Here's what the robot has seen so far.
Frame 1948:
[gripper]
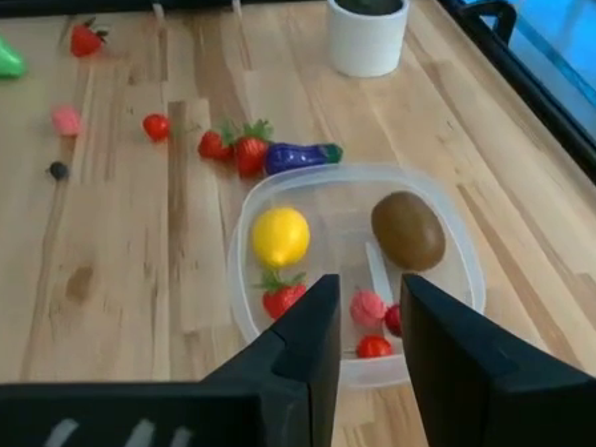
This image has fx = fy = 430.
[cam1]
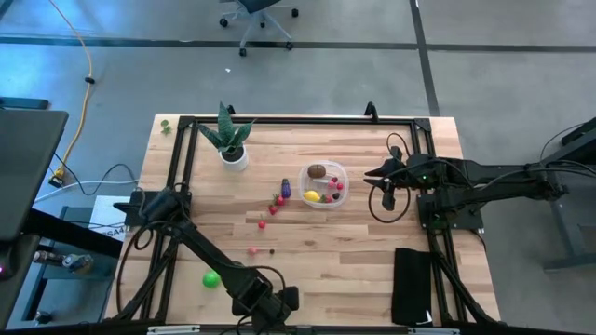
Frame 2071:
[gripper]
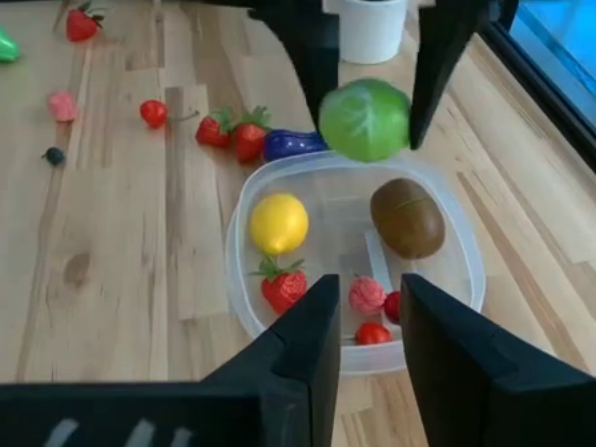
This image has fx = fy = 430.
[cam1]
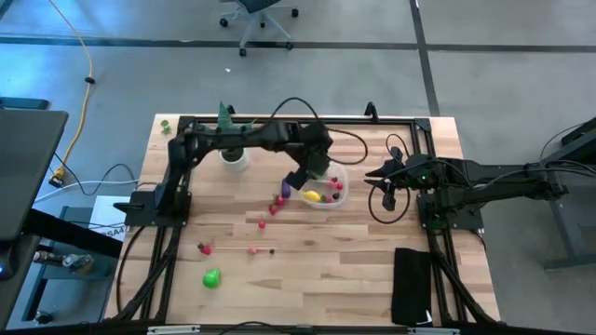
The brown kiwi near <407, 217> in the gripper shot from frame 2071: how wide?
49 millimeters

